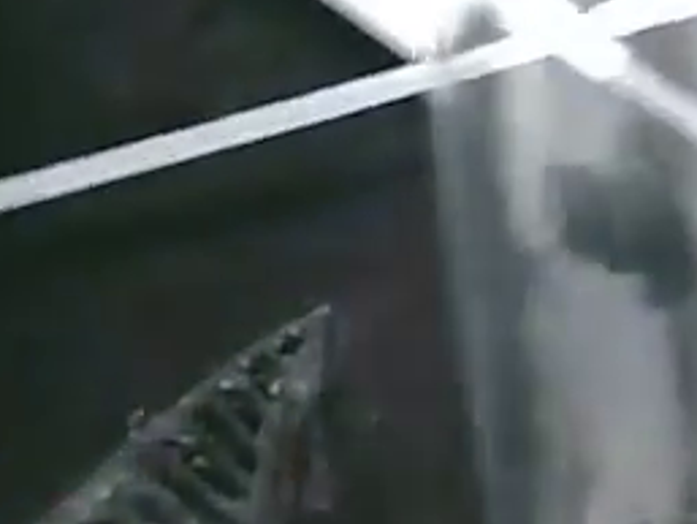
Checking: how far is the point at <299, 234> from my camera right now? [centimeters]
Approximately 15.0 centimeters.
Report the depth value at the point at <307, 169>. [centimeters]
Its depth is about 15.0 centimeters.
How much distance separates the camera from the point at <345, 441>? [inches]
6.0 inches or so.
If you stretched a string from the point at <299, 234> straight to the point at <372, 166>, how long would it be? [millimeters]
12 millimeters or so.
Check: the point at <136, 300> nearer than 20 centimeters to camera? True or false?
True.
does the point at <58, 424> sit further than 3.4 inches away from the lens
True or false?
True.
